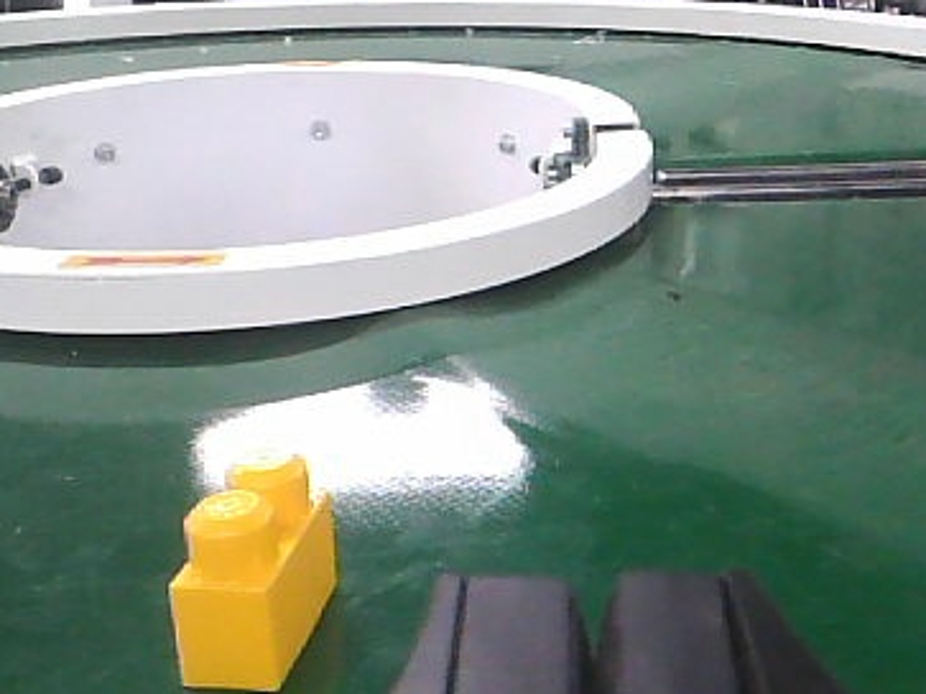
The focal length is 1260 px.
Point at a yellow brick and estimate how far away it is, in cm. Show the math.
Position in the image: (253, 577)
Edge pixels: (253, 465), (253, 690)
Apparent span = 690 - 465 = 225 px
Actual span ≈ 6.9 cm
Distance from the camera = focal length · actual span / apparent span = 1260 · 6.9 / 225 = 38.6 cm
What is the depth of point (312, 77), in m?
1.223
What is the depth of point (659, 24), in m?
1.658
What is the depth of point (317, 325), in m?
0.678
